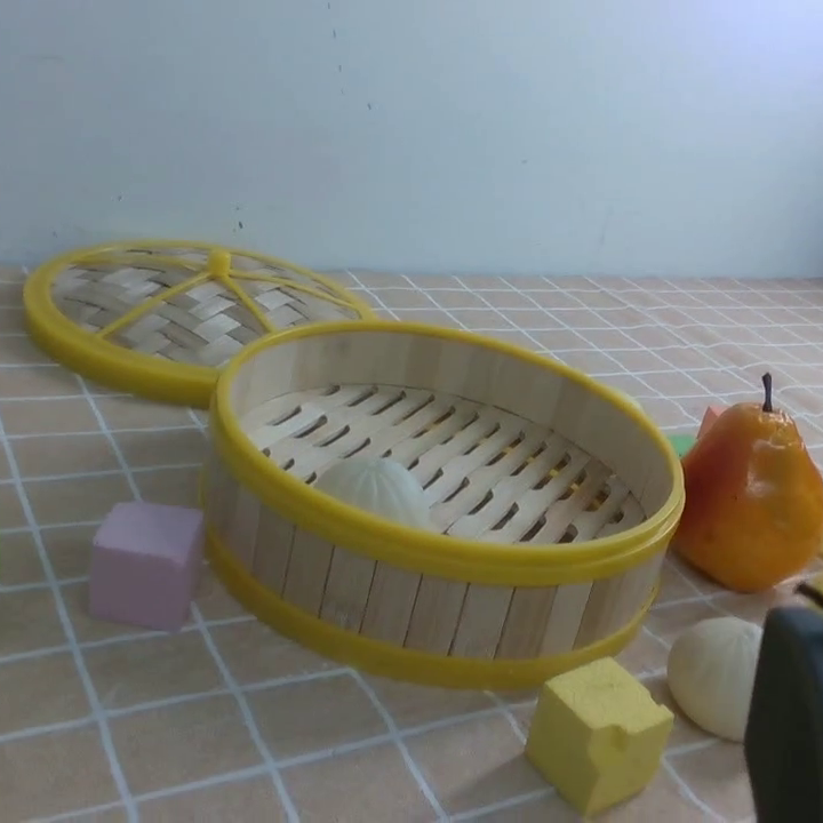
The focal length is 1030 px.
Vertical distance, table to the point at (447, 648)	17 millimeters
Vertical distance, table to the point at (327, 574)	34 millimeters
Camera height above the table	262 millimeters
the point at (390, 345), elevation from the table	51 millimeters
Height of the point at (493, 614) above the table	35 millimeters
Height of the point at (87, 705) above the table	0 millimeters
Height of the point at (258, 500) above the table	49 millimeters
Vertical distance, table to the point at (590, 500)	26 millimeters
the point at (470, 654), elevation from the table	16 millimeters
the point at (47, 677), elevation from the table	0 millimeters
